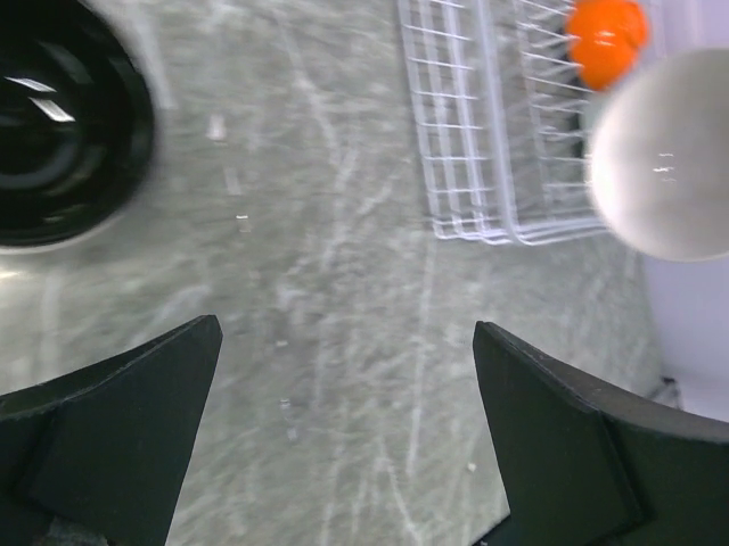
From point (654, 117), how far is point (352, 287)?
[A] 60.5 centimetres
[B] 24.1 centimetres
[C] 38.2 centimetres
[B]
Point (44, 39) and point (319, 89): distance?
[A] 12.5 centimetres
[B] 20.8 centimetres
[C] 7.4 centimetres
[B]
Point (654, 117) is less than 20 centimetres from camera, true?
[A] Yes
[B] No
[B]
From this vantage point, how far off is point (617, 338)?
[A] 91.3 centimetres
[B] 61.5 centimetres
[B]
